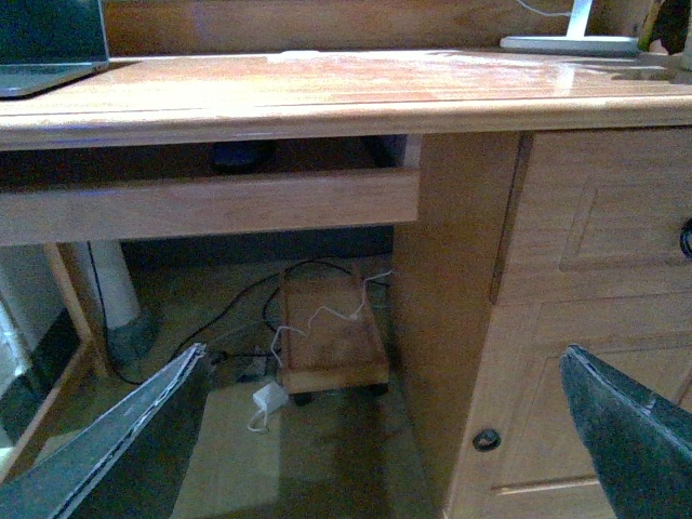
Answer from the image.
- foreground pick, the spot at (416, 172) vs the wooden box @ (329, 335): the spot at (416, 172)
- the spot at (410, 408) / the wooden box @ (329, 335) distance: 27.2 cm
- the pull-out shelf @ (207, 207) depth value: 35.5 cm
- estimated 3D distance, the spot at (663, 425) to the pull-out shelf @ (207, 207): 33.7 cm
